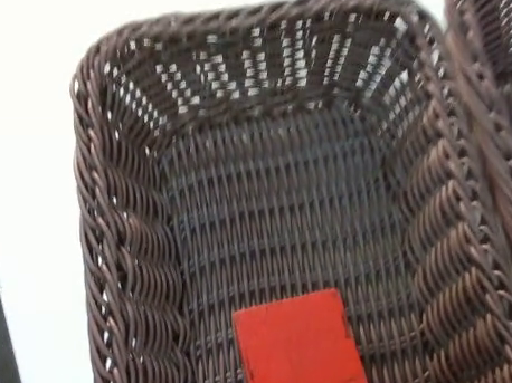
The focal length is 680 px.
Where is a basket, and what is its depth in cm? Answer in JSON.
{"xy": [275, 152], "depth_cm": 38.9}
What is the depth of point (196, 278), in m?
0.37
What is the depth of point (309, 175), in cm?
38.4
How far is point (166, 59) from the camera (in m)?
0.36
